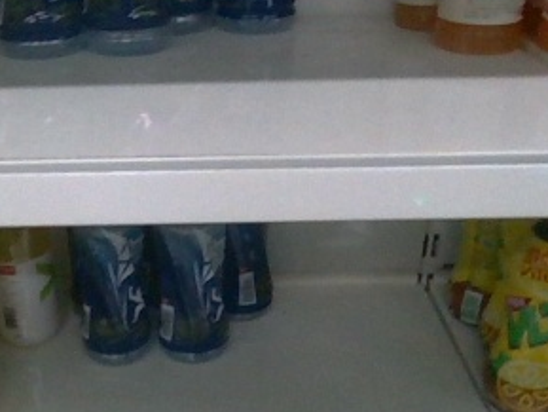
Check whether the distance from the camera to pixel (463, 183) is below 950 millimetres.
Yes.
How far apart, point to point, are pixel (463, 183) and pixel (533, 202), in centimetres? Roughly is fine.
4
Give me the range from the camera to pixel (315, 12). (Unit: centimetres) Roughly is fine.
71
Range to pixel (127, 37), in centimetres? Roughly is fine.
59
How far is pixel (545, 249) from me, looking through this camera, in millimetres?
609
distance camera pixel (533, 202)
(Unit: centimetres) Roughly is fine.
42
